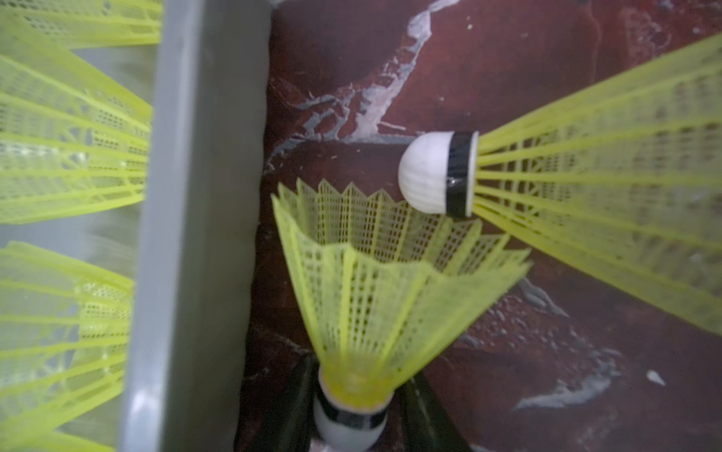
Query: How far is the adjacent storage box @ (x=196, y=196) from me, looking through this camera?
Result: Around 4.6 centimeters.
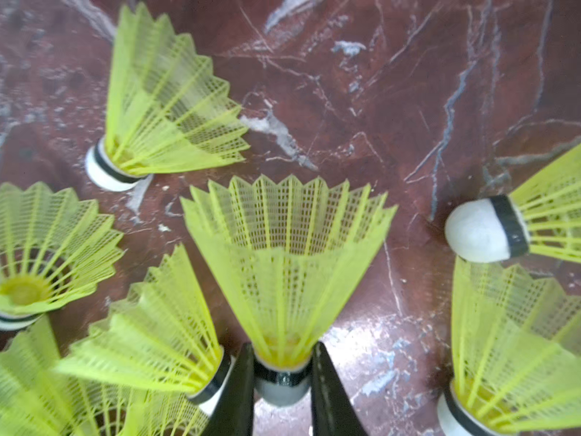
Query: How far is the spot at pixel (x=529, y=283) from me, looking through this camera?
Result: Around 12.3 centimeters.
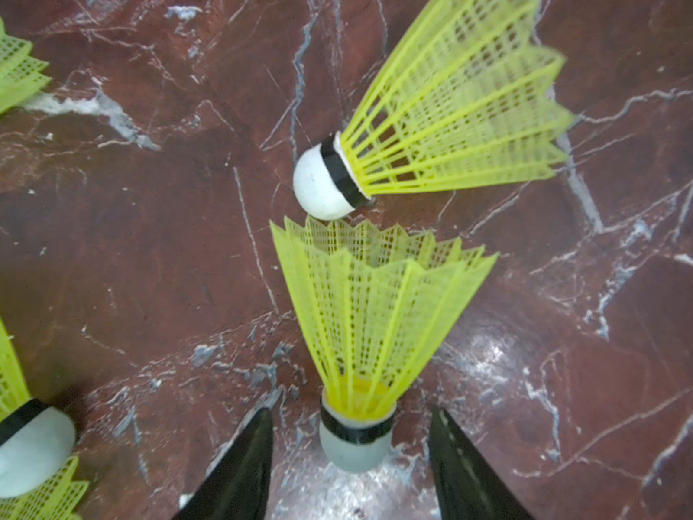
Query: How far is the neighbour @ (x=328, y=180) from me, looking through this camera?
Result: Around 9.8 centimeters.
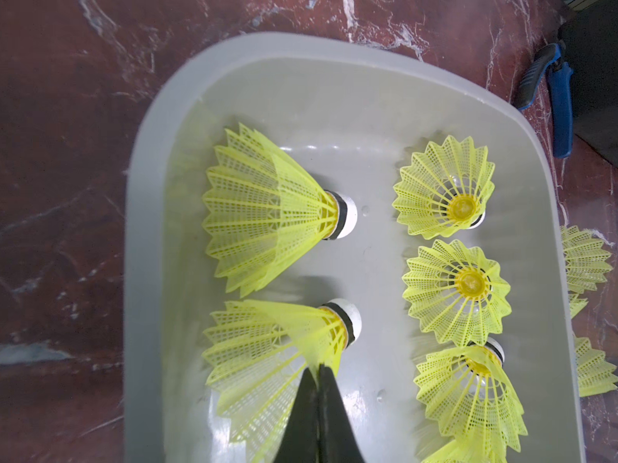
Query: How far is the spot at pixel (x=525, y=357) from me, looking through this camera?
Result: Around 20.0 centimeters.
